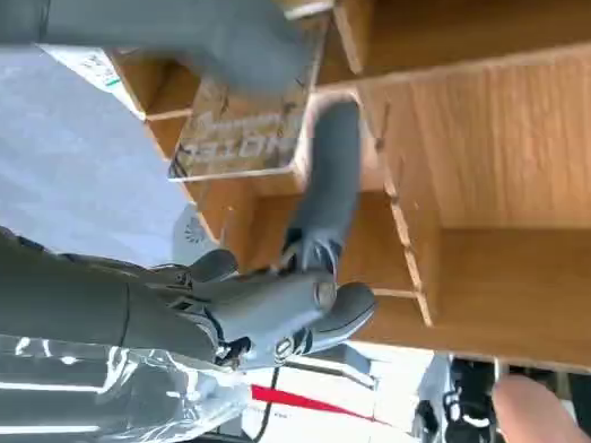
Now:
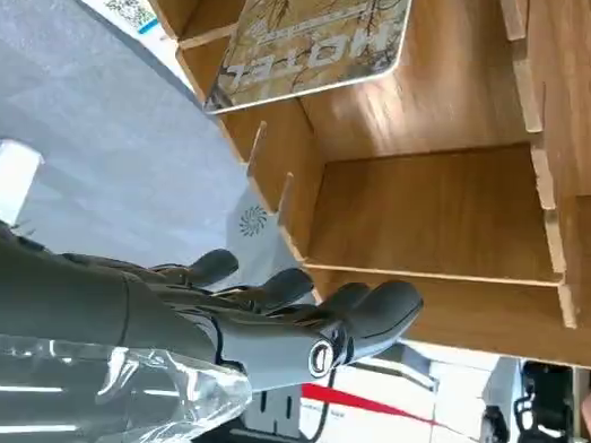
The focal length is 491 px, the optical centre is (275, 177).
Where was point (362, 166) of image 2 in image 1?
[286, 201]
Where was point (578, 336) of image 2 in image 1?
[438, 333]
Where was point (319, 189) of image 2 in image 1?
[253, 218]
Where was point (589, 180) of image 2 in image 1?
[448, 217]
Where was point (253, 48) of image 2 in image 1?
[203, 133]
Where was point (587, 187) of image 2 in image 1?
[447, 222]
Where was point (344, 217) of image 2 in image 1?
[272, 242]
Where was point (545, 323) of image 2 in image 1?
[413, 322]
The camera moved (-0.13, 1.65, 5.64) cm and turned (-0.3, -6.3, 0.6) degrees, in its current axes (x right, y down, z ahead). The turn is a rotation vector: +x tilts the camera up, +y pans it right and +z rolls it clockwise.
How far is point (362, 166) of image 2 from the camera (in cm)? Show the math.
Match in image 1: (286, 201)
Lens distortion: small
Corrected for the turn = (286, 201) rotated by (0.3, 6.3, -0.6) degrees = (341, 198)
Parallax in y = 198 - 166 = 32 px
Pixels from centre = 198 - 177 = 21 px
Depth = (focal length · move down - pixels from centre · move ahead) / parallax = (491 · 1.65 - 21 · 5.64) / 32 = (810.15 - 118.44) / 32 = 691.71 / 32 = 21.6 cm
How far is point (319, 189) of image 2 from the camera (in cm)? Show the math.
Match in image 1: (253, 218)
Lens distortion: small
Corrected for the turn = (253, 218) rotated by (0.3, 6.3, -0.6) degrees = (307, 215)
Parallax in y = 215 - 189 = 26 px
Pixels from centre = 215 - 177 = 38 px
Depth = (focal length · move down - pixels from centre · move ahead) / parallax = (491 · 1.65 - 38 · 5.64) / 26 = (810.15 - 214.32) / 26 = 595.83 / 26 = 22.9 cm
